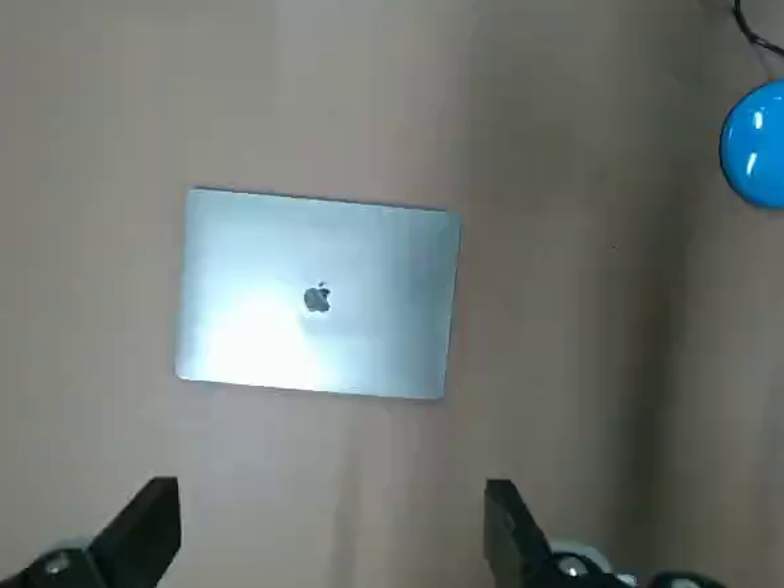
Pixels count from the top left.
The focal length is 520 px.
Q1. vertical offset of the laptop near column 318, row 296 from the tool axis in the gripper frame in metres?
A1. up 0.020

Q2. How far laterally do the gripper fingers have to travel to be aligned with the laptop near column 318, row 296 in metres?
A2. left 0.049

Q3. what's the forward distance to the laptop near column 318, row 296 from the fingertips along the tool axis
[metres]
A3. 0.437

